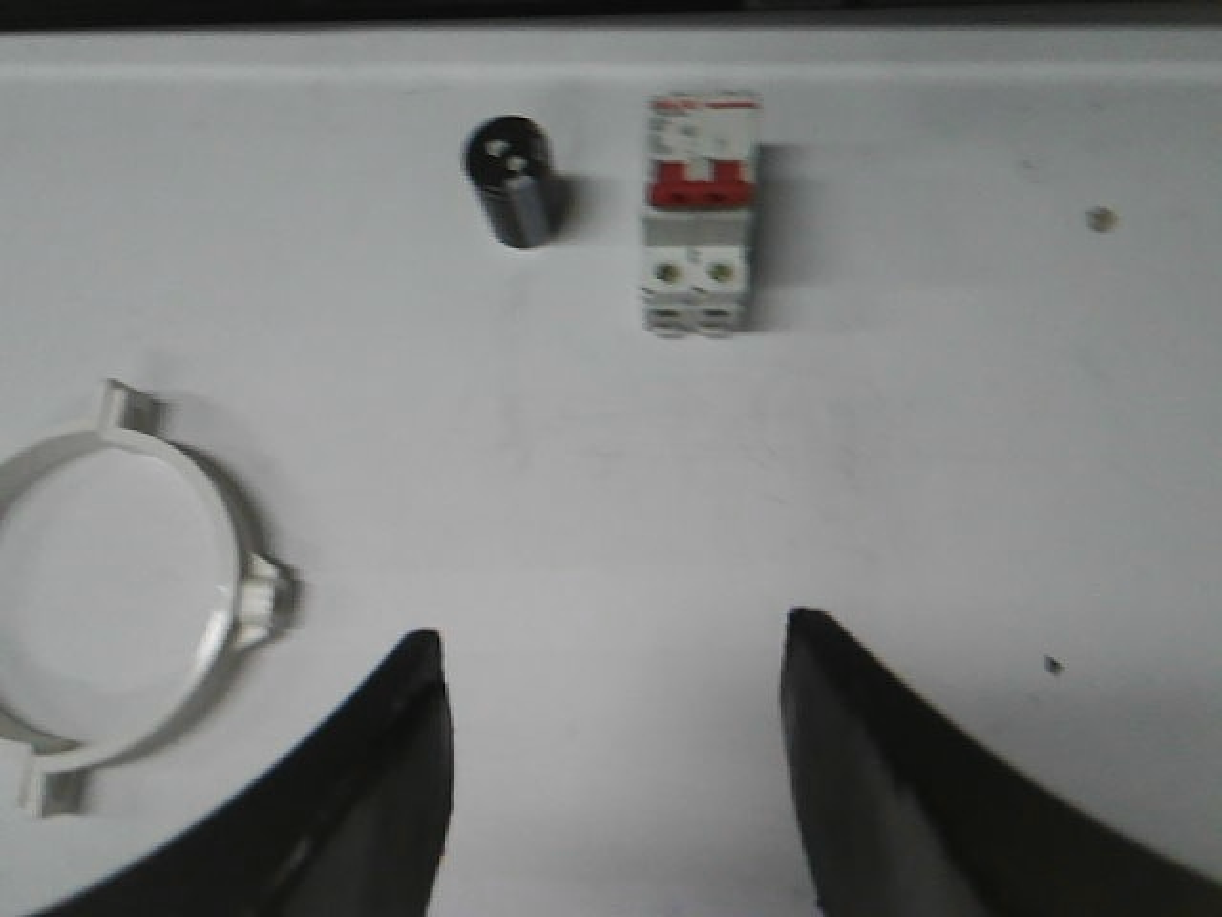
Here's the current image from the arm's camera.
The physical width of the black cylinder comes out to three centimetres.
